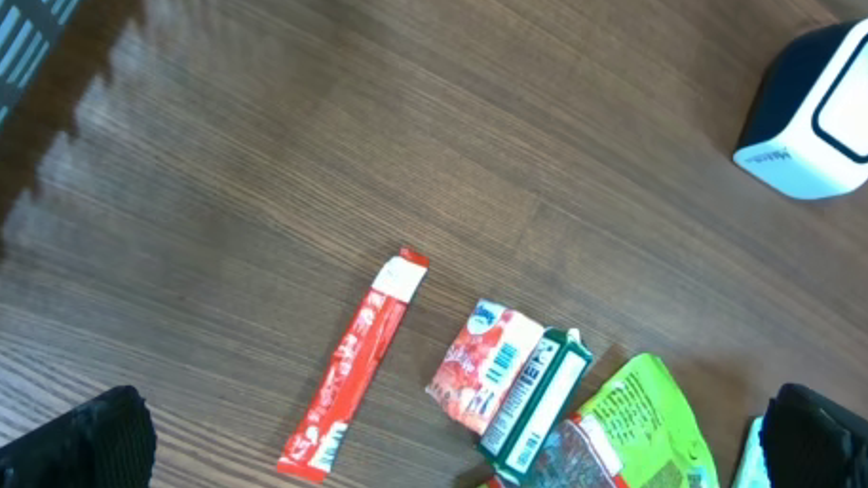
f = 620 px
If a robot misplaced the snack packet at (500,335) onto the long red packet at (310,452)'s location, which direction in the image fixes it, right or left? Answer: right
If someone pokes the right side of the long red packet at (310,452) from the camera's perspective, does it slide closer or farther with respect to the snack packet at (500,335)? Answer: farther
